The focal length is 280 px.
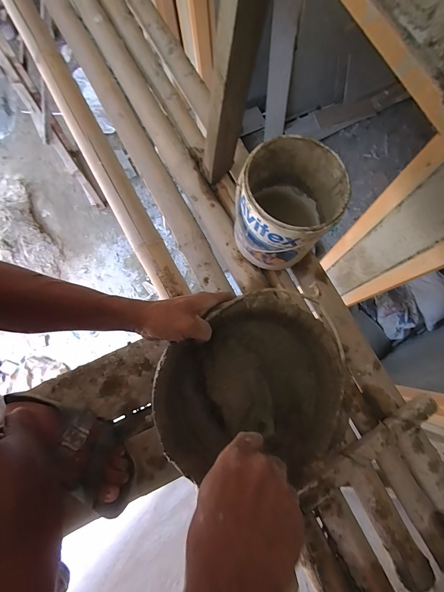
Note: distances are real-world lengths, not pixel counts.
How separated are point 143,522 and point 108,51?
2100mm

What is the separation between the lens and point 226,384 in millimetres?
375

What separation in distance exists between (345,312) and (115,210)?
565 millimetres

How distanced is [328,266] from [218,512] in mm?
1045

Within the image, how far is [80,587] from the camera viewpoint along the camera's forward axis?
3.955 feet

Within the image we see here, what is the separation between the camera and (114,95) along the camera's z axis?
758 millimetres

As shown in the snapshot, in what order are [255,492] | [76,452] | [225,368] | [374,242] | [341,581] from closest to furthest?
[255,492] → [225,368] → [76,452] → [341,581] → [374,242]

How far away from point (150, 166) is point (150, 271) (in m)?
0.294

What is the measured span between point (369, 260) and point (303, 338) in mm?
598

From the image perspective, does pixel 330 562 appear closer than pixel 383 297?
Yes

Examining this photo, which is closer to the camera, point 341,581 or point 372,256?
point 341,581

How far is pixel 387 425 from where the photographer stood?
0.547 metres

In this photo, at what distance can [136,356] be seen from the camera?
0.524m

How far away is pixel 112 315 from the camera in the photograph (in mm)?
344

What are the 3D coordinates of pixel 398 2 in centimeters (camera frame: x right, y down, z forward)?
(30.4, -50.2, 48.3)

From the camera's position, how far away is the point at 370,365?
1.961ft

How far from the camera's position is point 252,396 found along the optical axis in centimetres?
36.4

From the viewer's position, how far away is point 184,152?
0.714 metres

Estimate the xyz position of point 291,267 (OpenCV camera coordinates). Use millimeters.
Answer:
(161, -65, 653)

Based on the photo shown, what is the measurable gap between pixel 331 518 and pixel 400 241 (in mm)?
628

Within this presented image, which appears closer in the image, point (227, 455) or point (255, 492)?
point (255, 492)

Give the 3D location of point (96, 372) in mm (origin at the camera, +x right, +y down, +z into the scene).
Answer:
(-226, 138, 518)

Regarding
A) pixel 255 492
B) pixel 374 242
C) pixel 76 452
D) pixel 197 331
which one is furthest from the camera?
pixel 374 242
